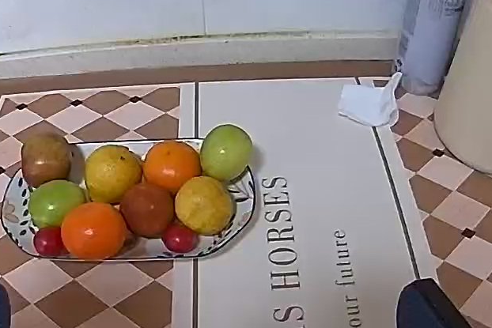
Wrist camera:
- Edge to edge, how wide is the brownish fruit at (145, 205)?
- ~5.0cm
- How much distance separates the camera from the patterned oval plate?
- ~50.3cm
